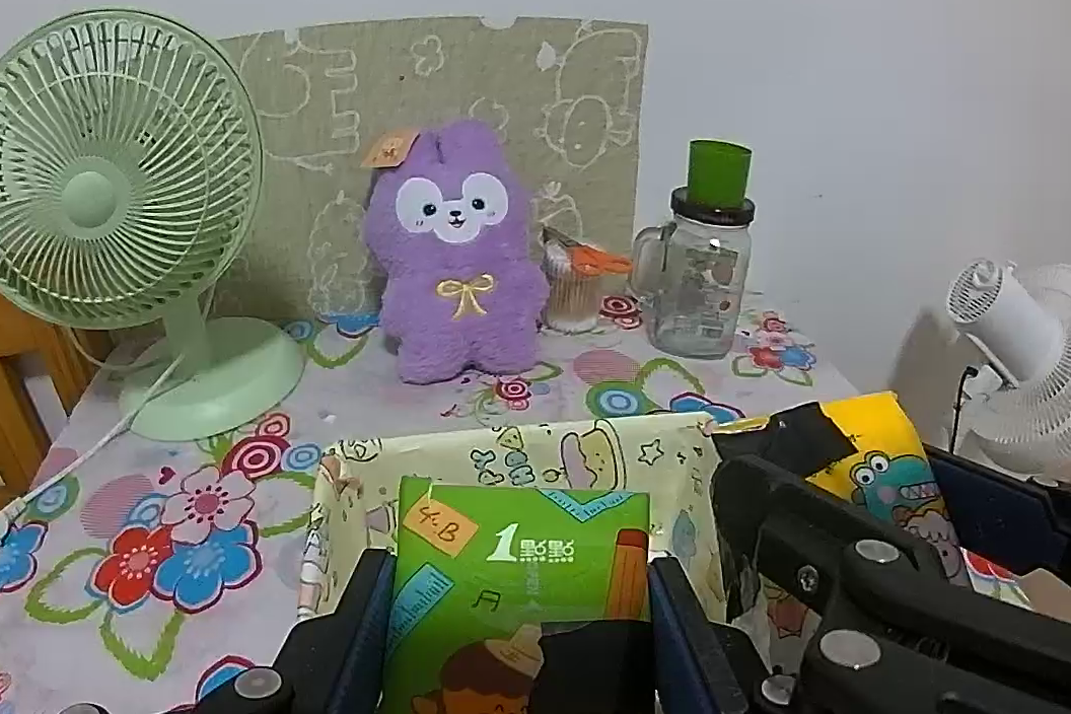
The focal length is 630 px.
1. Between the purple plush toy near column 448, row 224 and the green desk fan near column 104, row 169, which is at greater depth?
the purple plush toy
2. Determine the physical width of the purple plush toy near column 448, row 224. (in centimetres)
roughly 11.9 centimeters
